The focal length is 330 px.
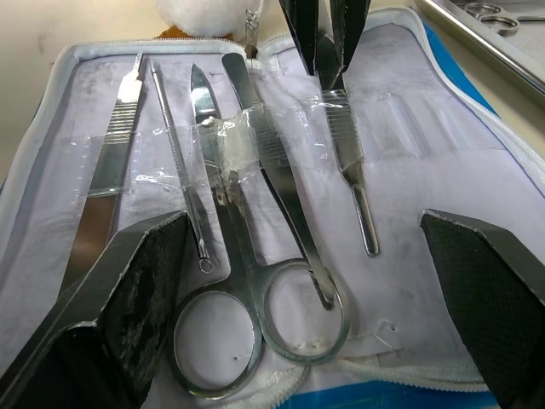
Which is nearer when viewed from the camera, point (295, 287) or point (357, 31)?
point (295, 287)

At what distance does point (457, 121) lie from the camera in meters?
0.125

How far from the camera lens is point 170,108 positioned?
5.21 inches

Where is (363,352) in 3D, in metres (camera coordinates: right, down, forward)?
(0.022, 0.038, 0.083)

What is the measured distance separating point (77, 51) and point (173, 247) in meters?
0.118

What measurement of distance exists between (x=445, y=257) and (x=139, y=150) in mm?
104

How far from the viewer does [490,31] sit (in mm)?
161

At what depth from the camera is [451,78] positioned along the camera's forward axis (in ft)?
0.466

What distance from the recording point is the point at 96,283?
60mm

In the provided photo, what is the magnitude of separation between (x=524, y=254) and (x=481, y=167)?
5.4cm

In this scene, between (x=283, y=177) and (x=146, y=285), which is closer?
(x=146, y=285)

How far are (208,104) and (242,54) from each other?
0.036 m

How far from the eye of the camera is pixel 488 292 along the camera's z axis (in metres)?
0.069

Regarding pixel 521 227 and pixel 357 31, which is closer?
pixel 521 227

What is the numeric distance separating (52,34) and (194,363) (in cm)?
18.9

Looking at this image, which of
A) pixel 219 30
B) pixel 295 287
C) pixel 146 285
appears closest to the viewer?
pixel 146 285

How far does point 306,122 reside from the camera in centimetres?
12.4

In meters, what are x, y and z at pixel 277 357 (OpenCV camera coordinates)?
(0.001, 0.039, 0.084)

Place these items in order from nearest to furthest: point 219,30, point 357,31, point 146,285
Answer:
point 146,285 < point 357,31 < point 219,30

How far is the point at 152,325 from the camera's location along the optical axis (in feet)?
0.235

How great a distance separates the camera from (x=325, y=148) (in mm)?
117

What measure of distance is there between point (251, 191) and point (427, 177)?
5.8 cm

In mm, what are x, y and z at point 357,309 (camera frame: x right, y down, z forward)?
(22, 29, 89)
